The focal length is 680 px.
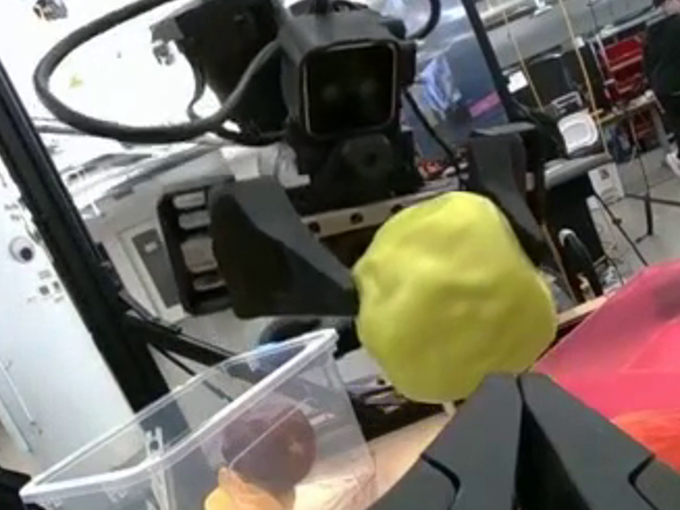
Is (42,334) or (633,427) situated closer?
(633,427)

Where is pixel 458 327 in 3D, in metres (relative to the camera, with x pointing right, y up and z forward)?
(0.037, -0.022, 0.204)

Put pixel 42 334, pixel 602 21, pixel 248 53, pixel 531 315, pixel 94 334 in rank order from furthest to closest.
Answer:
pixel 602 21, pixel 42 334, pixel 94 334, pixel 248 53, pixel 531 315

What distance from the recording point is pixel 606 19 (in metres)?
4.527

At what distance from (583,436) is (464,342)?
0.128 meters

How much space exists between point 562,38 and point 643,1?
2.045 ft

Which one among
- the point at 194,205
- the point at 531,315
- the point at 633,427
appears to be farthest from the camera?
the point at 633,427

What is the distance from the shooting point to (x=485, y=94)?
108.8 centimetres

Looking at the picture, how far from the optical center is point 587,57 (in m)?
4.561

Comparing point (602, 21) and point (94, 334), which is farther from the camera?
point (602, 21)

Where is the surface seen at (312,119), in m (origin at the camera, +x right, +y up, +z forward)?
(-0.011, 0.061, 0.317)

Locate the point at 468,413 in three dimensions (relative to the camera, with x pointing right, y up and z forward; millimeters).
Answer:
(17, -21, 86)

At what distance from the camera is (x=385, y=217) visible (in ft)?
1.033

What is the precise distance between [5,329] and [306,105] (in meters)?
3.923

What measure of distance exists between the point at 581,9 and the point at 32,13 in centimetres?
333.7

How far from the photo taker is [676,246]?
3.529 metres

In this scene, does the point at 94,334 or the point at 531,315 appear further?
the point at 94,334

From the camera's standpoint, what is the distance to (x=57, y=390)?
3.813 meters

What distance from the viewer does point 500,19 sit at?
4614mm

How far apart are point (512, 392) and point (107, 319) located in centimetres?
73.7

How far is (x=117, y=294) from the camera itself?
0.779m

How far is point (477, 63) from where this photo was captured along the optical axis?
1079 mm

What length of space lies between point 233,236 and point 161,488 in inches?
10.58
